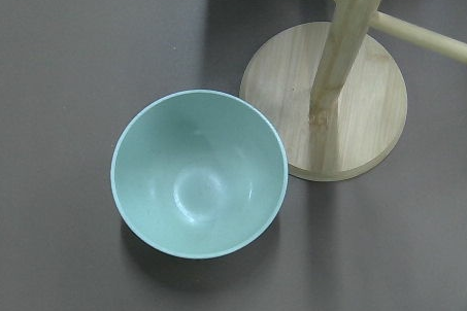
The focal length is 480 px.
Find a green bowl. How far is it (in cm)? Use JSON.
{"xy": [198, 169], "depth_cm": 41.3}
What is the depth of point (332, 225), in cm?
41.3
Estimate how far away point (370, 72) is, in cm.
43.0
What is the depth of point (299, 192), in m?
0.419
